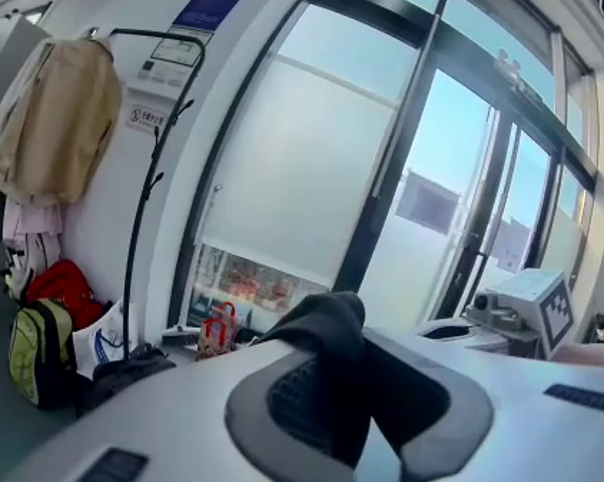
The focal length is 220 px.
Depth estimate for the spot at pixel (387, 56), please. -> Approximately 44.3 in
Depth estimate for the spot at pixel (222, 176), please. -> Approximately 50.3 in
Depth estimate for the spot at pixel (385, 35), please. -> Approximately 43.2 in
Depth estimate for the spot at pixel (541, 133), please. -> Approximately 40.7 in
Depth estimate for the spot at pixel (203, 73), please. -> Approximately 33.4 in
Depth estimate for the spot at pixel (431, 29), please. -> Approximately 36.6 in
